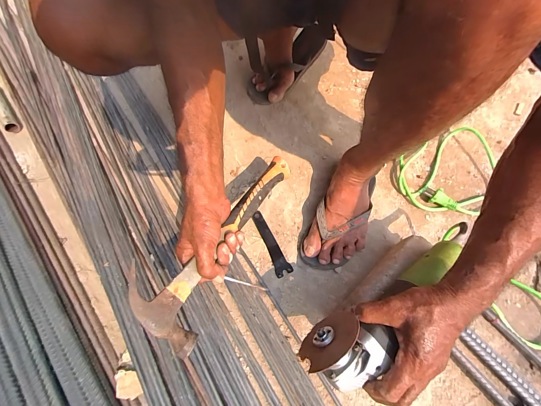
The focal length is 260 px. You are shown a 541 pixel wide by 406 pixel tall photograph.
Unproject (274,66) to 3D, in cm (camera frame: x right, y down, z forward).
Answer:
(0.9, -32.0, 60.6)

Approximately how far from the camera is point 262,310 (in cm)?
46.6

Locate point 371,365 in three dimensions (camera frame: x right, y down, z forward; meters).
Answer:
(0.118, 0.189, 0.299)

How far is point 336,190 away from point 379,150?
14.5 centimetres

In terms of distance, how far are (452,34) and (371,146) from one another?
0.204m

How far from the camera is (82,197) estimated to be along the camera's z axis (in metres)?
0.547

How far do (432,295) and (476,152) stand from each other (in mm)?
484

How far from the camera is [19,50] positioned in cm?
82.2

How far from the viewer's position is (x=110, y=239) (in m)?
0.509

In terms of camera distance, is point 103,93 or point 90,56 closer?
point 90,56

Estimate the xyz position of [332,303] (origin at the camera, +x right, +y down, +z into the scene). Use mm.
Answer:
(112, 183, 469)

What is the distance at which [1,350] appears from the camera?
43.3cm

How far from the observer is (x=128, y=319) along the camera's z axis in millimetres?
448

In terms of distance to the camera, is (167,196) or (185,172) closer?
(185,172)

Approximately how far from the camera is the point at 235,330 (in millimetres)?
461

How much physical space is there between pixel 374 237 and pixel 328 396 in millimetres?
287

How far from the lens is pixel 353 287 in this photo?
18.60 inches

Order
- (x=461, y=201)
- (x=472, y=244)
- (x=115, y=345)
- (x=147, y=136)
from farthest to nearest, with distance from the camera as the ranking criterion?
1. (x=147, y=136)
2. (x=461, y=201)
3. (x=115, y=345)
4. (x=472, y=244)

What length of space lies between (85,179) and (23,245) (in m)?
0.169

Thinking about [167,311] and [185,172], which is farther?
[185,172]

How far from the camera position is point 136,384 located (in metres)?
0.429

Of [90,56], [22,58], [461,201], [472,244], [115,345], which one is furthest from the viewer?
[22,58]

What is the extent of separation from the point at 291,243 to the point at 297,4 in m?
0.401
